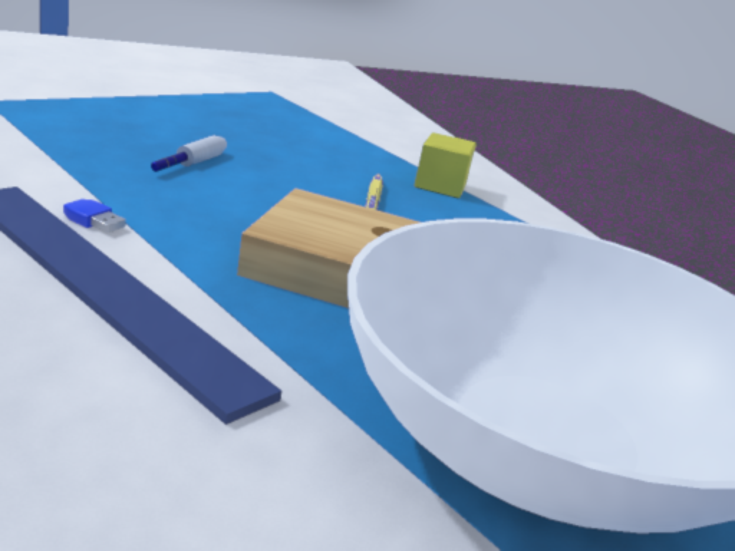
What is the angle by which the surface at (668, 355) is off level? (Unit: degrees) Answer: 50
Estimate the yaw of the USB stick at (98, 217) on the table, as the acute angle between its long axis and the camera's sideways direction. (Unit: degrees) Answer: 30
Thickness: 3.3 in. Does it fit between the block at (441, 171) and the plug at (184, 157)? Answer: Yes
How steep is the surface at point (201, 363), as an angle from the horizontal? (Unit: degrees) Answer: 0
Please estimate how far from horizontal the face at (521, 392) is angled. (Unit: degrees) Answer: 0
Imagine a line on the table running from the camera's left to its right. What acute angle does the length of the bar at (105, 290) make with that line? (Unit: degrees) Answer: 43
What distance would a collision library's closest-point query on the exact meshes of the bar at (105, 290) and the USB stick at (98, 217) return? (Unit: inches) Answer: 0.3
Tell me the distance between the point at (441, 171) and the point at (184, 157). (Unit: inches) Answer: 6.5
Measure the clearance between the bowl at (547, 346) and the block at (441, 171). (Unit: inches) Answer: 6.5
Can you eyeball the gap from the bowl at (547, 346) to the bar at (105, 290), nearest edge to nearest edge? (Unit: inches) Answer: 1.4
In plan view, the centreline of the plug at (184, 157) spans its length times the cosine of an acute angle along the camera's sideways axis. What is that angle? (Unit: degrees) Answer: 65
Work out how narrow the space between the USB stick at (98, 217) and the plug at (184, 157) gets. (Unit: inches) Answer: 2.4
